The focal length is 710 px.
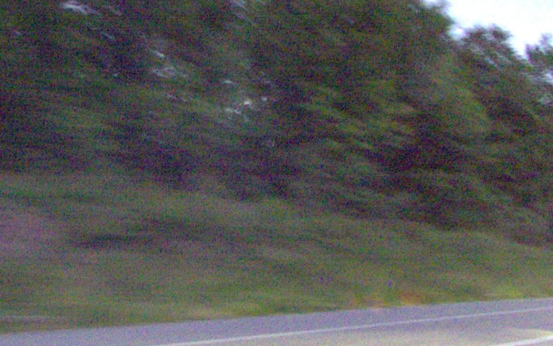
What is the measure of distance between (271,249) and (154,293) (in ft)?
21.4

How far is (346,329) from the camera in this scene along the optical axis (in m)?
15.6

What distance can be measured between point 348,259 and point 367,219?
835 cm

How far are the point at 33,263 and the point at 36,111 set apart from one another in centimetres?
815

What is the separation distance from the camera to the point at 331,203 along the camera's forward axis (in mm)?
34374

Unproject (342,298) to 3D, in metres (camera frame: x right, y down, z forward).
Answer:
(2.05, 3.91, 23.69)

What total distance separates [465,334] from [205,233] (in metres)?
9.38

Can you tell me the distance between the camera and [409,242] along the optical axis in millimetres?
32298

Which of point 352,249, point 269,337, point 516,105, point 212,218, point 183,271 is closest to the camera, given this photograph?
point 269,337

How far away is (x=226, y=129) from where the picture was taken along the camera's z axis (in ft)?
107

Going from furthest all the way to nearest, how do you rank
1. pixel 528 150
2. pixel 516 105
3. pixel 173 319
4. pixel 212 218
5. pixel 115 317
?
pixel 516 105, pixel 528 150, pixel 212 218, pixel 173 319, pixel 115 317

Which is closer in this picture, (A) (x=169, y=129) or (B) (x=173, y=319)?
(B) (x=173, y=319)

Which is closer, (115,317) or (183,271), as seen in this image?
(115,317)

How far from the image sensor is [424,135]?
45819 millimetres

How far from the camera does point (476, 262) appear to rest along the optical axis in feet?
116

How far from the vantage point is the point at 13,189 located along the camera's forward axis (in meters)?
18.8

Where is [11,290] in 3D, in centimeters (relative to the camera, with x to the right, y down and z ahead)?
(-577, 246, 1484)

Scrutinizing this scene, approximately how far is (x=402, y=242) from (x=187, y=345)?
21.0 metres

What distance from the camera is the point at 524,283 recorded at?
36238 mm

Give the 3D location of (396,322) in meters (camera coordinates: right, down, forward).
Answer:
(2.79, 3.45, 17.74)

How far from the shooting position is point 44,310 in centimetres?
1420

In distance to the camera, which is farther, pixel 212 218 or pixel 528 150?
pixel 528 150

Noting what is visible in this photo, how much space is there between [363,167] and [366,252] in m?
7.96
